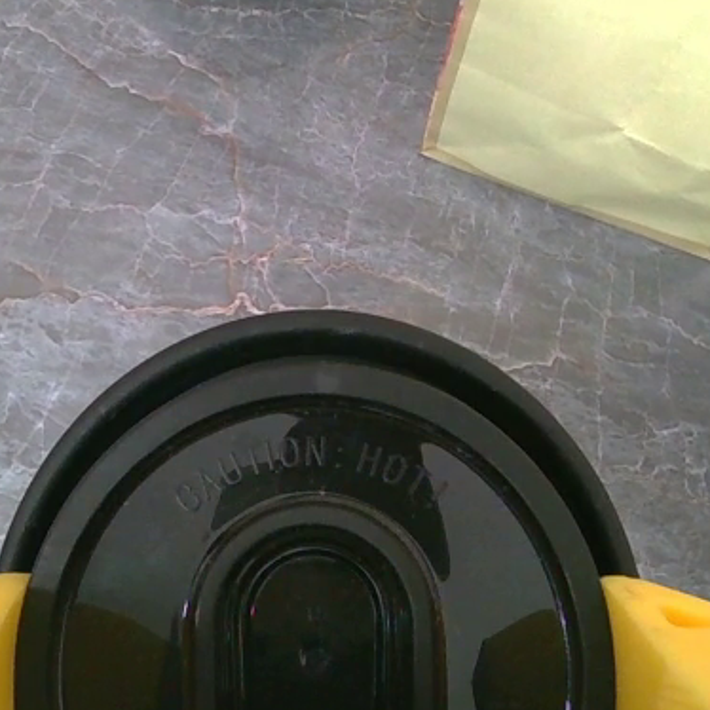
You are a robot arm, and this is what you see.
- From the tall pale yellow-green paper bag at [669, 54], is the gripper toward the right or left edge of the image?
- Left.
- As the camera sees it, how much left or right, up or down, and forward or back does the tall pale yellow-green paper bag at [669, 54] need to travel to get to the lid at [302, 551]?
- 3.5 inches left, 3.7 inches down, 3.8 inches back.
